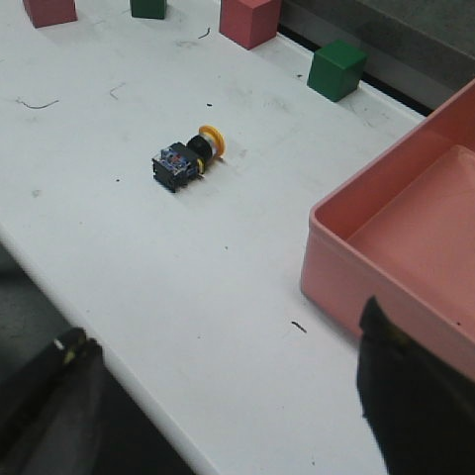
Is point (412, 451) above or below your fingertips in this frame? Below
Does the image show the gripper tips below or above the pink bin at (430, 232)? Below
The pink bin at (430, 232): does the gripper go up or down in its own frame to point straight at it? Down
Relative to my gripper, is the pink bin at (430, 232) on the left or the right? Right
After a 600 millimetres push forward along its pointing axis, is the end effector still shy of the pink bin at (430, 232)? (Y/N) N
